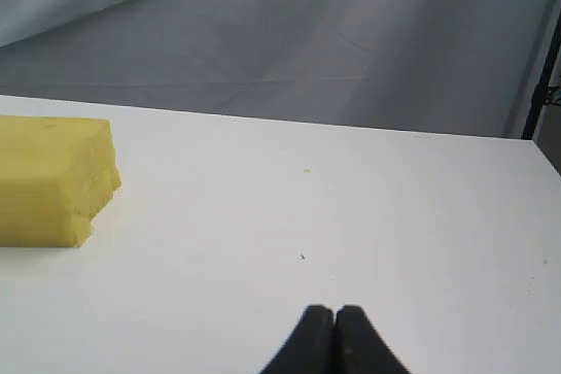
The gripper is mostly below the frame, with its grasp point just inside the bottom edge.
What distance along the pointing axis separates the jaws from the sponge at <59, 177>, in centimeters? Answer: 27.5 centimeters
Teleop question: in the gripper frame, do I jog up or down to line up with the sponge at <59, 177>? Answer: Down
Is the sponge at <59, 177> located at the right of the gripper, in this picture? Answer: No
